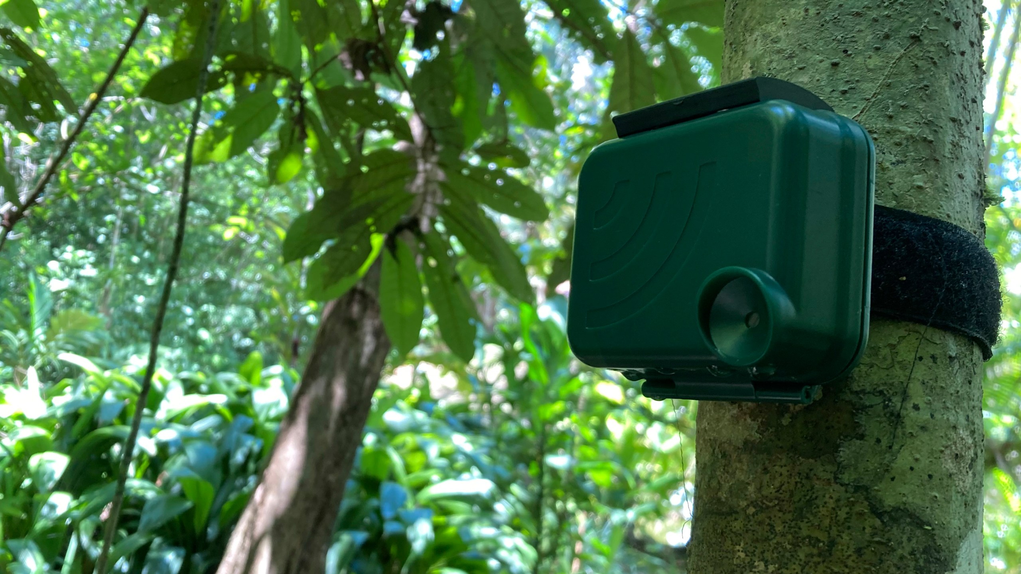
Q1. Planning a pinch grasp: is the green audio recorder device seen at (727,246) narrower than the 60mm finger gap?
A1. no

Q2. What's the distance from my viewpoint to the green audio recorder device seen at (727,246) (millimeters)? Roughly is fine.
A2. approximately 232mm

